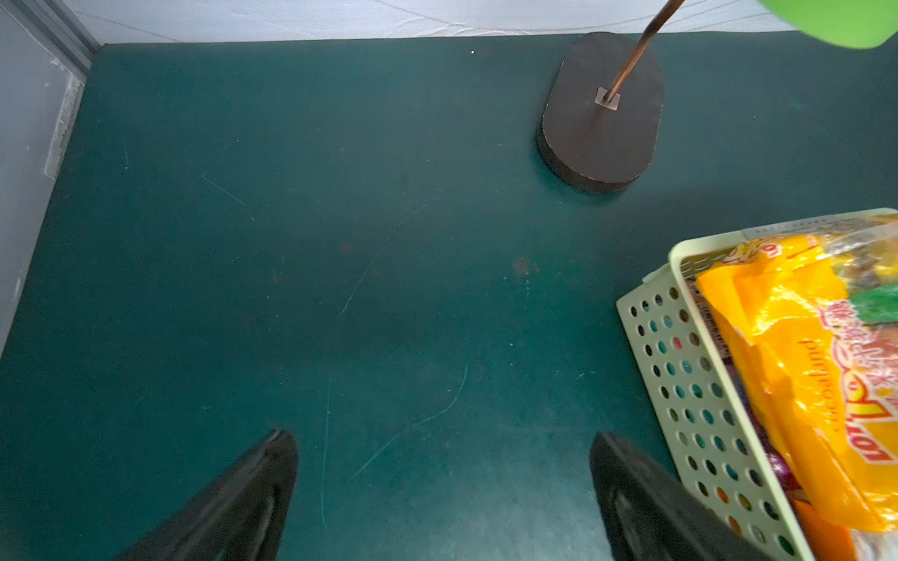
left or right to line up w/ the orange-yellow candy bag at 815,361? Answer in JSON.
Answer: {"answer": "right"}
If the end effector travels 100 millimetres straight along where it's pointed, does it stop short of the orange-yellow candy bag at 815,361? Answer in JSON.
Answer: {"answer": false}
